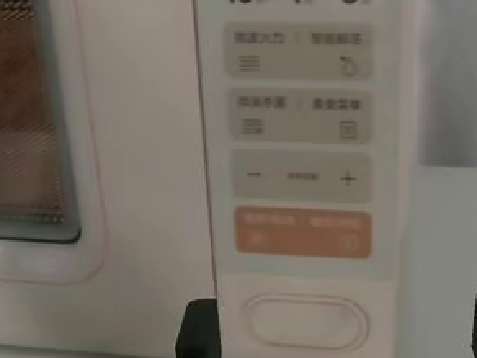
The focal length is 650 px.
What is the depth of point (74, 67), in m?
0.270
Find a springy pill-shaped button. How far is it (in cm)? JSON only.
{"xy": [306, 321], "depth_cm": 29.5}
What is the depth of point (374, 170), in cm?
26.5
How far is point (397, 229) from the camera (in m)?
0.276
